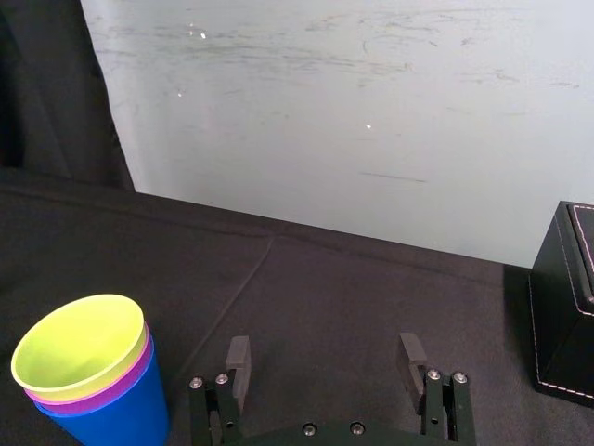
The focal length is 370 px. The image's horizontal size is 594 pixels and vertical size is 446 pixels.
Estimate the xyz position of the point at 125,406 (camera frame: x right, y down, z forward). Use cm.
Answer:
(-9.4, 9.6, 19.5)

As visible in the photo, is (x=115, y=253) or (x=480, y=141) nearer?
(x=115, y=253)

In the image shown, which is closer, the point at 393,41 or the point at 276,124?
the point at 393,41

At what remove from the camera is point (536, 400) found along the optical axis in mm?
265

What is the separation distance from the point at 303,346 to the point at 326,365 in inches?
1.07

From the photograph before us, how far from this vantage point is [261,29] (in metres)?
0.620

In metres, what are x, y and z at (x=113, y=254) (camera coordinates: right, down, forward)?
(-0.220, 0.030, 0.429)

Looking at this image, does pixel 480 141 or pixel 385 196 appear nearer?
pixel 480 141

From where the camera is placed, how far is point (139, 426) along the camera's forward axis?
214mm

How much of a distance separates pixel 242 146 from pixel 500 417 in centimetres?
65.0

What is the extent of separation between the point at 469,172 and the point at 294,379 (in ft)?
1.569

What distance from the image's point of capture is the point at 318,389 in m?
0.278

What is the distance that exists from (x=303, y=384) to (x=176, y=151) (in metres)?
0.704

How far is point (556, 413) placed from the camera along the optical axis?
0.843 feet

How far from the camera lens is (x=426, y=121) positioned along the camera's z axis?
1.939 feet

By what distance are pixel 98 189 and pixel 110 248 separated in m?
0.181

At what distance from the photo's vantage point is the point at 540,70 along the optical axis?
19.46 inches

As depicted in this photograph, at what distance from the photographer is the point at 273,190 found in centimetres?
79.6

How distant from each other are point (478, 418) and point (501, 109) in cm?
45.5

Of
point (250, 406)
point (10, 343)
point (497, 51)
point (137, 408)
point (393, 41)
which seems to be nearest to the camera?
point (137, 408)

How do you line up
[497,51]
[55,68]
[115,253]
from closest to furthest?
[115,253]
[497,51]
[55,68]

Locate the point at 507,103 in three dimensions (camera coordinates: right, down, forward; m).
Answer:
(0.303, -0.184, 0.531)

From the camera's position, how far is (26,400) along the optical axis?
277 mm
